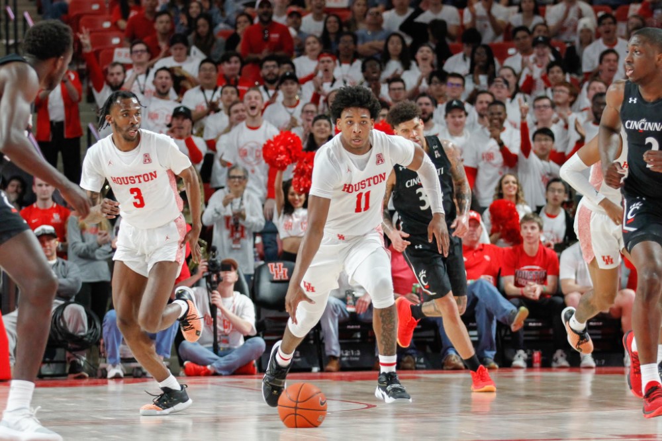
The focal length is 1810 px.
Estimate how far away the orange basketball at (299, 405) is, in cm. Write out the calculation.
Edges: (277, 405), (327, 405)
Real size ≈ 30.4 cm
Size in the image = 327 - 277 = 50 px
Distance from the camera = focal length * real size / size in the image = 1810 * 30.4 / 50 = 1100.5 cm
